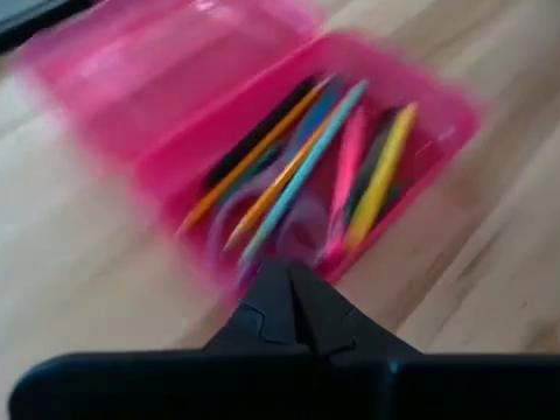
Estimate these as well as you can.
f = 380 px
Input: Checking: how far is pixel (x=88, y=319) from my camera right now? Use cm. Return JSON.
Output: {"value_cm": 22.0}
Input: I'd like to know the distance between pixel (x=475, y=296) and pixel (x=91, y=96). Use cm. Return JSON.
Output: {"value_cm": 32.7}
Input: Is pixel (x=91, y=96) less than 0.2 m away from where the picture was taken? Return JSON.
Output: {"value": false}
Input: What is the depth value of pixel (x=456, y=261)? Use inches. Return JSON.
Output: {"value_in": 9.9}
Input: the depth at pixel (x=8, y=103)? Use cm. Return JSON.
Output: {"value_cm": 30.7}
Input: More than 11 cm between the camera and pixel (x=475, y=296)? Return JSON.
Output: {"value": true}
